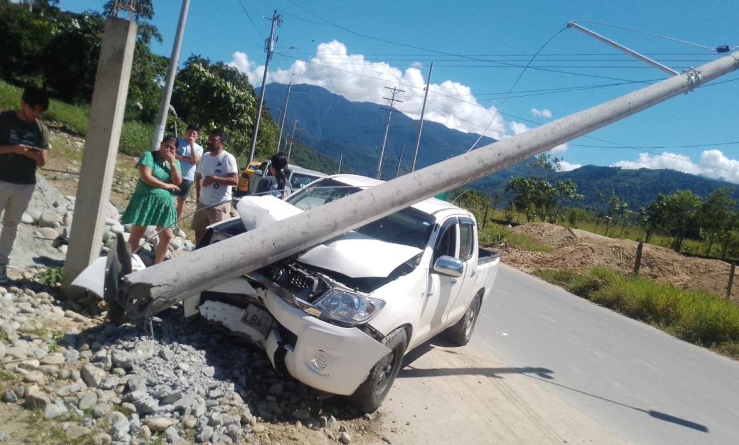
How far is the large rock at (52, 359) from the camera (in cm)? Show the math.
Edges: (39, 360), (65, 360)
Physical size ≈ 17.4 cm
Size in the image = 65 − 39 = 26 px
Focal length ≈ 540 px
Depth = focal length × physical size / size in the image = 540 × 17.4 / 26 = 361.4 cm
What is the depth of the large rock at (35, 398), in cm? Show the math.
Edges: (24, 397), (48, 397)
Physical size ≈ 14.9 cm
Size in the image = 48 − 24 = 24 px
Depth = focal length × physical size / size in the image = 540 × 14.9 / 24 = 335.2 cm
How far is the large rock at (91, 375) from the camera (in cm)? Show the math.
Edges: (80, 375), (105, 375)
Physical size ≈ 16.9 cm
Size in the image = 105 − 80 = 25 px
Depth = focal length × physical size / size in the image = 540 × 16.9 / 25 = 365.0 cm
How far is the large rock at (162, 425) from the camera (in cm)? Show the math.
Edges: (144, 423), (175, 423)
Physical size ≈ 19.2 cm
Size in the image = 175 − 144 = 31 px
Depth = focal length × physical size / size in the image = 540 × 19.2 / 31 = 334.5 cm
